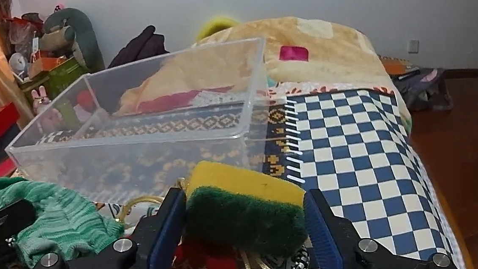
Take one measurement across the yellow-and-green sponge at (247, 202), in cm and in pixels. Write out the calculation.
Physical size ≈ 4.0 cm
Edges: (237, 248), (255, 171)
Apparent size = √((255 − 237)² + (248 − 171)²) = 79 px
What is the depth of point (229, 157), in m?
0.146
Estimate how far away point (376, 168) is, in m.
0.183
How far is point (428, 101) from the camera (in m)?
1.203
